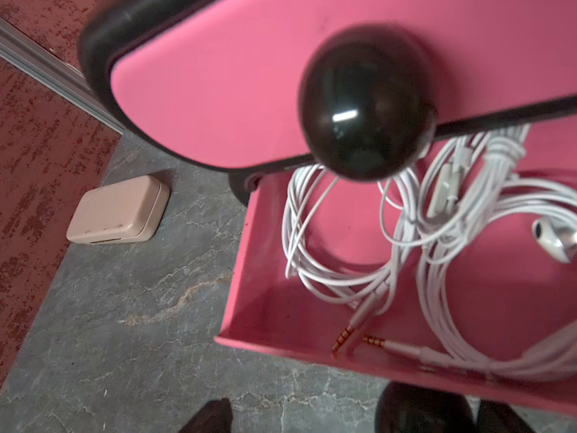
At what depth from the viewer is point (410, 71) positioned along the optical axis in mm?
61

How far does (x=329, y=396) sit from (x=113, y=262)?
34.6 cm

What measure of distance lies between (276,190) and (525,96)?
11.5 cm

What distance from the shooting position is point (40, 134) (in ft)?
1.99

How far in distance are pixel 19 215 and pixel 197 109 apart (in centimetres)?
60.3

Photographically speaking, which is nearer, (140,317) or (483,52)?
(483,52)

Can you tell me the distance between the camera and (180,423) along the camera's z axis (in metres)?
0.28

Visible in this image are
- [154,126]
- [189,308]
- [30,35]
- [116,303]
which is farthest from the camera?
[30,35]

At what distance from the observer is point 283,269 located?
174 mm

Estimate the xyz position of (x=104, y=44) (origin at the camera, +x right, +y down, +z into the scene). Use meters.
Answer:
(-0.045, -0.040, 0.096)

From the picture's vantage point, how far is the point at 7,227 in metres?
0.57

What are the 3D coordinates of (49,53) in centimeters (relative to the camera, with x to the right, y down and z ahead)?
(-35.6, -23.1, 59.4)

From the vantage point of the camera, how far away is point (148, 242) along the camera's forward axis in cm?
42.6

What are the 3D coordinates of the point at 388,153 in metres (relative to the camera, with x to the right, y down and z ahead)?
(0.020, -0.012, 0.065)

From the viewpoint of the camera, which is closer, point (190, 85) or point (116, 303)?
point (190, 85)

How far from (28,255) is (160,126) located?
58.8cm

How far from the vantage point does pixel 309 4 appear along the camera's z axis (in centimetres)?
6.7

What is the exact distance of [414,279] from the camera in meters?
0.14

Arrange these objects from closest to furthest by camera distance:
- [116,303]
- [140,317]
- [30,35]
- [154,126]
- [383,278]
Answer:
[154,126] < [383,278] < [140,317] < [116,303] < [30,35]

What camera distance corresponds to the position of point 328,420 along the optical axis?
0.665 feet

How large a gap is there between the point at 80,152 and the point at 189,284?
1.393ft

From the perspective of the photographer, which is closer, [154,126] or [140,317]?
[154,126]

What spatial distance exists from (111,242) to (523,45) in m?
0.49
